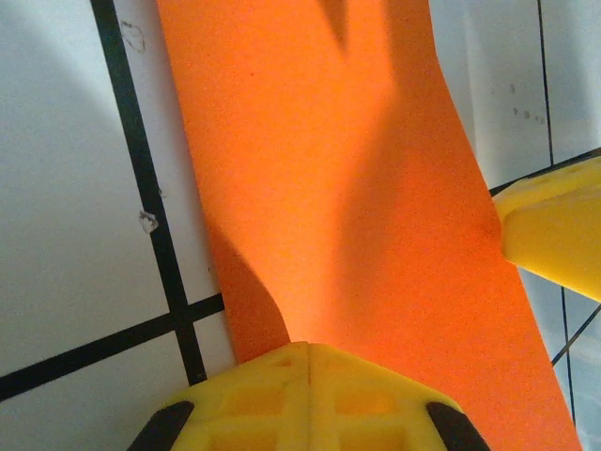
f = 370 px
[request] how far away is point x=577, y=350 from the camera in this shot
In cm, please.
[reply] 21.8
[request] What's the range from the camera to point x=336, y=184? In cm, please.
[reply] 10.0
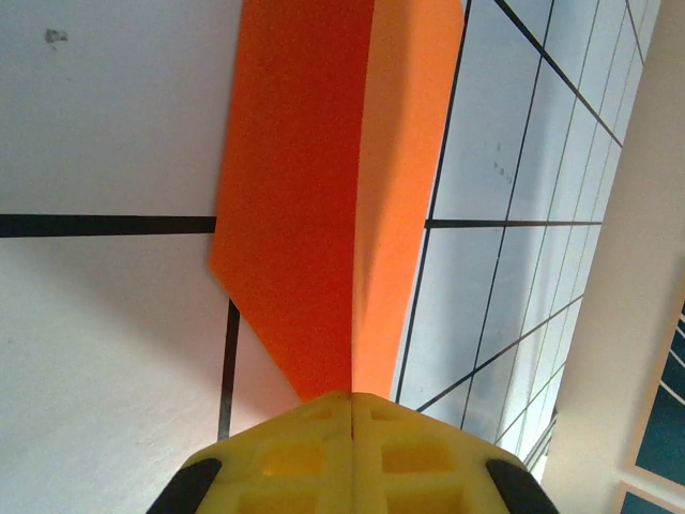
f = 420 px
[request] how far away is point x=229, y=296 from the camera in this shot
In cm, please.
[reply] 10.8
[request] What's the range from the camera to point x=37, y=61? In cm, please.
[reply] 6.8
